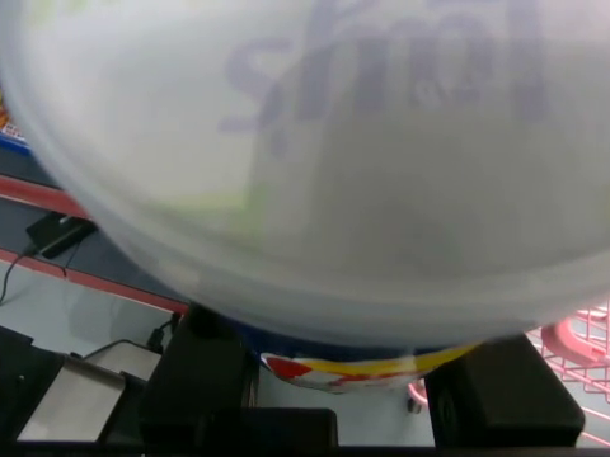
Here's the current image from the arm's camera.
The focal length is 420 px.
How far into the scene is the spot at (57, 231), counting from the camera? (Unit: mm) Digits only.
1070
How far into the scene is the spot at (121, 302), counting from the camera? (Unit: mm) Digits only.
1117
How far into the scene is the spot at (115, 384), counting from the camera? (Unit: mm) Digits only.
291
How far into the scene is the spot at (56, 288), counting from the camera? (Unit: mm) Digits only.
1136
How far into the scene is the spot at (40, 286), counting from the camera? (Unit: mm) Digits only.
1140
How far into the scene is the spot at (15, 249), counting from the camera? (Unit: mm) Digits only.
1080
